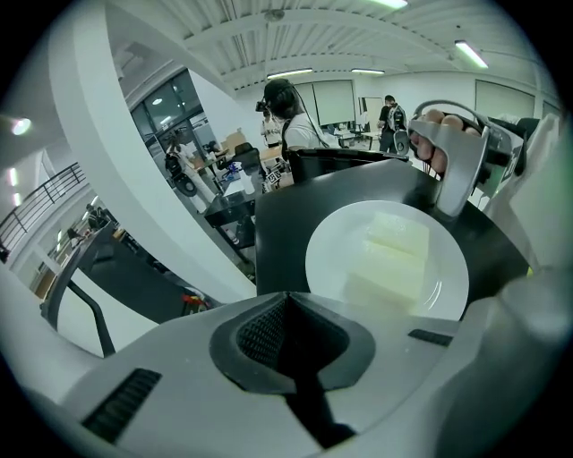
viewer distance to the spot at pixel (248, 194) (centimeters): 119.4
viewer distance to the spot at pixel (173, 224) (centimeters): 61.4
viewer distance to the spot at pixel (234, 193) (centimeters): 130.9
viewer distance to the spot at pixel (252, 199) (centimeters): 112.4
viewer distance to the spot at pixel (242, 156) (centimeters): 228.1
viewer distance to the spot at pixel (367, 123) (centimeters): 438.7
